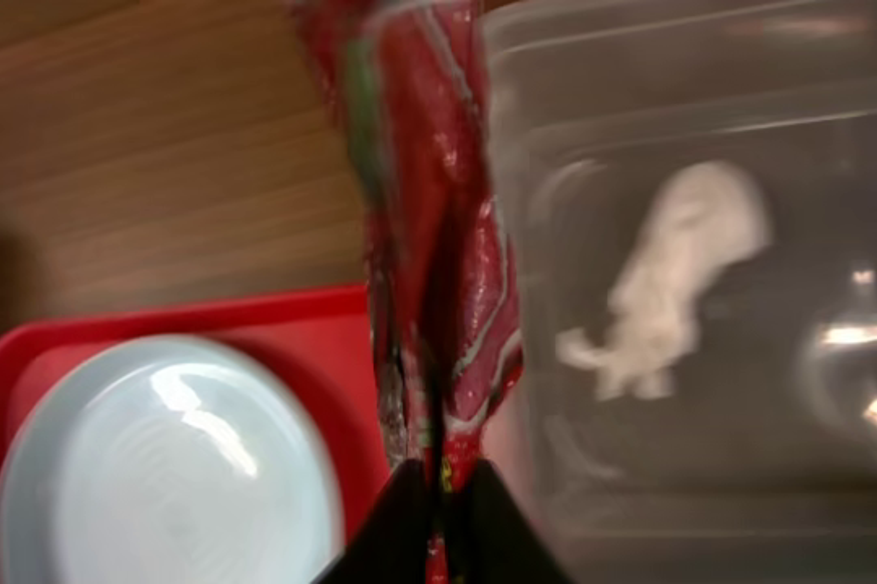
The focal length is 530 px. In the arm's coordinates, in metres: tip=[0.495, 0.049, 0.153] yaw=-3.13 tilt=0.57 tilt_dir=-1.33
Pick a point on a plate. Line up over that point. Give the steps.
Plate: at (168, 485)
Going straight down, the gripper lands at: (495, 407)
Gap right in the image: about -0.168 m
Gap up in the image: about -0.044 m
Image right, in the arm's axes = (cos(yaw), sin(yaw)) = (cos(-3.13), sin(-3.13)) = (-1.000, -0.012)
Image up, in the arm's axes = (-sin(yaw), cos(yaw)) = (0.012, -1.000)
Move = gap right * image right + gap up * image up = -0.168 * (-1.000, -0.012) + (-0.044) * (0.012, -1.000) = (0.167, 0.046) m
Goal = tip + move = (0.495, 0.049) + (0.167, 0.046) = (0.662, 0.095) m
Distance to move = sqrt(0.167^2 + 0.046^2) = 0.173 m
Lined up before moving (within 0.02 m)? 0.173 >= 0.02, so no
